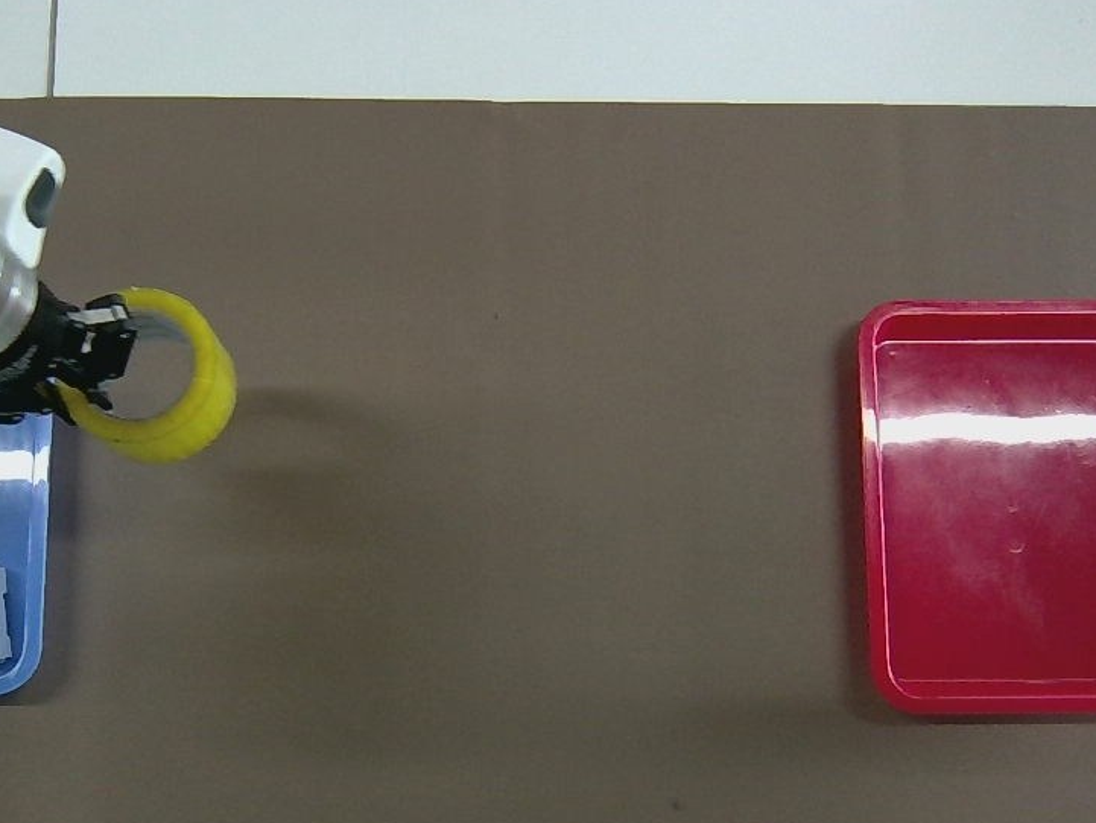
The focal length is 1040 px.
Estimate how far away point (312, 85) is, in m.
0.91
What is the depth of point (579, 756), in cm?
83.9
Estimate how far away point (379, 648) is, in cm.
84.9
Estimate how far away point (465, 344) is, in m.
0.88
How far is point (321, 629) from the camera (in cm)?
84.9
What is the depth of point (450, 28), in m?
0.91
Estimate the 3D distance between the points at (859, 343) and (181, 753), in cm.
65.0
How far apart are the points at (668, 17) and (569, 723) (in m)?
0.62
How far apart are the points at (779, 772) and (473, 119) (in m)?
0.60
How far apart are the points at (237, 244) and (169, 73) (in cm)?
16.8
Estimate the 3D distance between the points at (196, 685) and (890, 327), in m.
0.64
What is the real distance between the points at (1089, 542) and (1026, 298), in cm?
21.0
